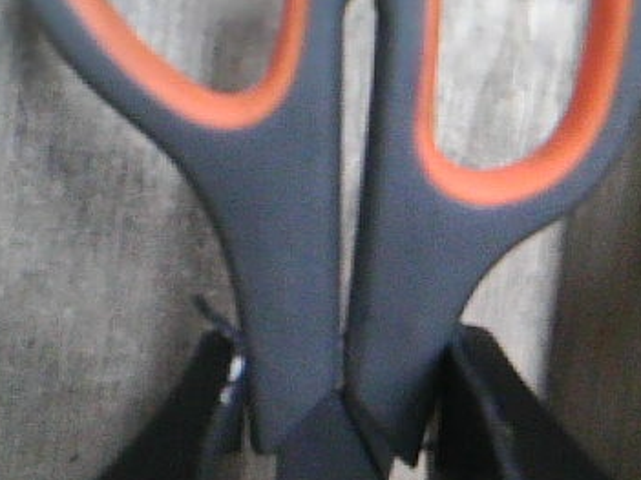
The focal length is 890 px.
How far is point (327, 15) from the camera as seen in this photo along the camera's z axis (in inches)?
3.95

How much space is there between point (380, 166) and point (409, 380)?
2.5 centimetres

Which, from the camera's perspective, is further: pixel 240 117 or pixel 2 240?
pixel 2 240

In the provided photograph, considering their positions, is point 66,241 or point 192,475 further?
point 66,241

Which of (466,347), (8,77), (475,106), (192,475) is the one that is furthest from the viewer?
(475,106)

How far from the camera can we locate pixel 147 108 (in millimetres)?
100

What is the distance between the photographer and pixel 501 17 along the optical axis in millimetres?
184

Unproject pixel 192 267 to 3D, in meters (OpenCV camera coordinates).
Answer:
(-0.023, 0.005, 0.163)

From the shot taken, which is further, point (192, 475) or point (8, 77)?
point (8, 77)

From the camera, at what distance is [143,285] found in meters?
0.160

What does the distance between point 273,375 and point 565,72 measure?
116mm

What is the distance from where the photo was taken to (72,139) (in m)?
0.152

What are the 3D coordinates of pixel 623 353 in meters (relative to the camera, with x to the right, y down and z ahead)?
(0.069, 0.025, 0.205)

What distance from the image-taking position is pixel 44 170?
0.151 metres

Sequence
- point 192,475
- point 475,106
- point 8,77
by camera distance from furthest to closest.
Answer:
point 475,106
point 8,77
point 192,475

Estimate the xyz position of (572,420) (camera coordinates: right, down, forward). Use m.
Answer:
(0.055, 0.039, 0.201)

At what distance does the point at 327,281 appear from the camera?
105 millimetres

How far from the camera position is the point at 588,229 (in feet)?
0.650

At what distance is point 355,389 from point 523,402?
0.071 ft

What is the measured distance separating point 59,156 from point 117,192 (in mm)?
12

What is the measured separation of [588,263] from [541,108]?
3.7 cm

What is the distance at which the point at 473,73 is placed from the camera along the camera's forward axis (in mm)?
183

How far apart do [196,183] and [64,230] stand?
0.192ft
